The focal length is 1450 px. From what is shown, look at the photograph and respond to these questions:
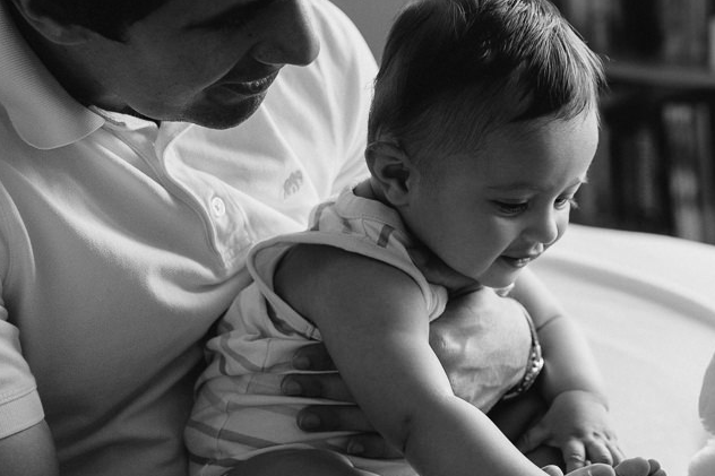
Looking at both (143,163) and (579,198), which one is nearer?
(143,163)

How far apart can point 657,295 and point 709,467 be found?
1019 mm

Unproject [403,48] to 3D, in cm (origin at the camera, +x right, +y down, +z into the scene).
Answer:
(4, -15, 116)

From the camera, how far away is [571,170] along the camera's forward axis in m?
1.14

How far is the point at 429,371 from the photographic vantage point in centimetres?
109

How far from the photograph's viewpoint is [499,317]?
1.26m

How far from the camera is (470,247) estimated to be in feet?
3.76

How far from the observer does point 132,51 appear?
1072mm

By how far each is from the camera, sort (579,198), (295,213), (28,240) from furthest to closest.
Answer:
(579,198)
(295,213)
(28,240)

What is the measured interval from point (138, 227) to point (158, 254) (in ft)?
0.09

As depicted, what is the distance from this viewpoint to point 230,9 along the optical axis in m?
1.05

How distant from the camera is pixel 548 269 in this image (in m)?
2.01

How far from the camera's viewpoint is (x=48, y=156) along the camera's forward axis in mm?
1128

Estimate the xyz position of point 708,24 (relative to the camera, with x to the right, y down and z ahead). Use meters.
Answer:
(0.79, -0.48, 3.20)

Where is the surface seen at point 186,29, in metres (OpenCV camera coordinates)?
(-0.12, -0.15, 1.06)

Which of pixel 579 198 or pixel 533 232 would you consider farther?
pixel 579 198

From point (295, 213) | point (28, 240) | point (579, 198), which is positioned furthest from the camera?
point (579, 198)

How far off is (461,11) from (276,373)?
0.32 m

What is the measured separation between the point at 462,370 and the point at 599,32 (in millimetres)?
2301

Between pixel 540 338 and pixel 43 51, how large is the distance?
1.71 feet

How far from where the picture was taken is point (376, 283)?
1.13 m

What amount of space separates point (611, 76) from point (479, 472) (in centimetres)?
244

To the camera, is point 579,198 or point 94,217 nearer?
point 94,217
